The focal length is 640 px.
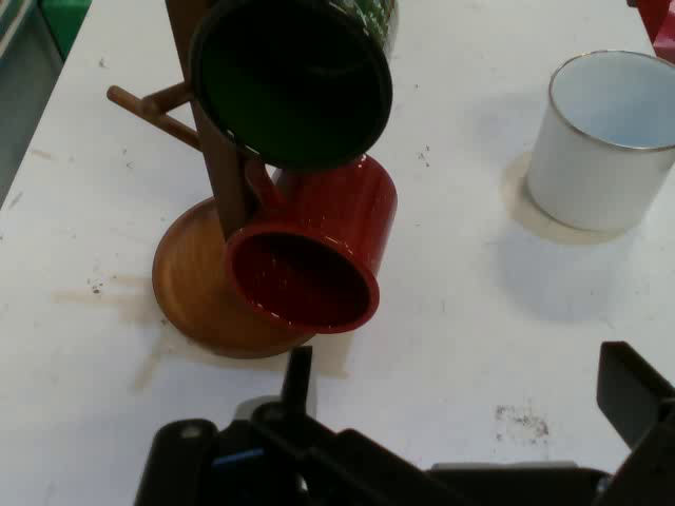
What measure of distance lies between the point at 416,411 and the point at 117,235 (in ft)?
0.904

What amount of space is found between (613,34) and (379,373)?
0.449m

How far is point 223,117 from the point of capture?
30.4 centimetres

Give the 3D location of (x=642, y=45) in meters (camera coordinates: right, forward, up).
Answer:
(0.304, 0.643, 0.207)

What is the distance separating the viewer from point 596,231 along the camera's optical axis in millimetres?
510

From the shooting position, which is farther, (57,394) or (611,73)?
(611,73)

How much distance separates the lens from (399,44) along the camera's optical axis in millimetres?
654

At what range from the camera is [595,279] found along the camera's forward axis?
0.484m

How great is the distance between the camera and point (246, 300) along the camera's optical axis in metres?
0.417

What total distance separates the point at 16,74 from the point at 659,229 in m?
0.809

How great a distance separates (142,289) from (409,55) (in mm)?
352

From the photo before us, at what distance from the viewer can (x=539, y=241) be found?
0.506 m

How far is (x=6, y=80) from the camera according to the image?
2.774 ft

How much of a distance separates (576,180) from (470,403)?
182 mm

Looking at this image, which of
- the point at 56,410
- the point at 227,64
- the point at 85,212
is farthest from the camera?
the point at 85,212

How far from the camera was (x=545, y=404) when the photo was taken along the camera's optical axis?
428mm

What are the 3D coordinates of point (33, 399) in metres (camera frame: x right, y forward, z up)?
(-0.208, 0.439, -0.100)

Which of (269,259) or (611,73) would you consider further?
(611,73)

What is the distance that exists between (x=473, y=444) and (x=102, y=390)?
251mm

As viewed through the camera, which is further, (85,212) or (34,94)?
(34,94)

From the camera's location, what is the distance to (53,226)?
52.5 cm

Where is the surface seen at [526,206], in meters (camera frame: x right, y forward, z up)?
(0.155, 0.527, 0.038)

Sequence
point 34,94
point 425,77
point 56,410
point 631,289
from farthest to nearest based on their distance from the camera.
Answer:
point 34,94, point 425,77, point 631,289, point 56,410
